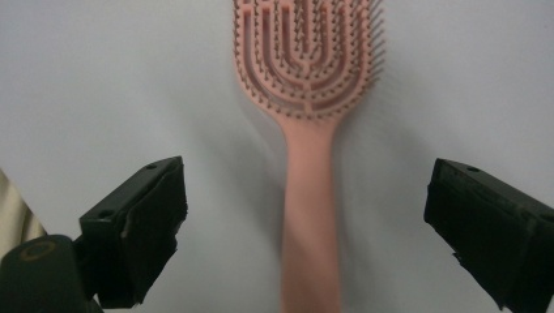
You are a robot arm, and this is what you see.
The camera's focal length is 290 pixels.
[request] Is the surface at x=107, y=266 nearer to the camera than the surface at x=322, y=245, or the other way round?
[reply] the surface at x=107, y=266
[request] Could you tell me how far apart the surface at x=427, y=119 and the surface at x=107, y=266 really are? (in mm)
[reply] 155 mm
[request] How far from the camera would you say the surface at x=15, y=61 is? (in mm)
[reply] 144 mm
